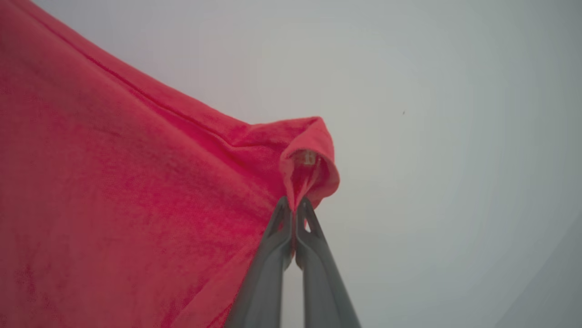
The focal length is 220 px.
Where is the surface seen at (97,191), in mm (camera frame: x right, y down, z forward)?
(-158, 23, 181)

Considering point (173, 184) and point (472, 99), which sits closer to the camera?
point (173, 184)

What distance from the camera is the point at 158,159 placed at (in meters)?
0.18

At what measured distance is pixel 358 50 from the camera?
0.26m

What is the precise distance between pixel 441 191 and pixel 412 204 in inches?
1.56

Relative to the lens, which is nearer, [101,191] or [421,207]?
[101,191]

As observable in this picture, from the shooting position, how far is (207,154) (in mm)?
184

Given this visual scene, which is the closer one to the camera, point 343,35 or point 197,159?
point 197,159

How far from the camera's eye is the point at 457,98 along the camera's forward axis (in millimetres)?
266

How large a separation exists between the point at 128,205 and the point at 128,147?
0.05m

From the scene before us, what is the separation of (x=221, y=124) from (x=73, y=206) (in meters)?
0.14

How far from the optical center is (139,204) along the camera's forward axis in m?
0.18

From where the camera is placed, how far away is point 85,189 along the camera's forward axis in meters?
0.18

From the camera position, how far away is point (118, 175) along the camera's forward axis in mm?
184

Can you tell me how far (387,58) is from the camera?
0.26 meters

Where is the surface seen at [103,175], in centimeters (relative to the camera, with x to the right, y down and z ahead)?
(-15.4, 1.0, 18.3)

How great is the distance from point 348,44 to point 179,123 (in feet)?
0.67
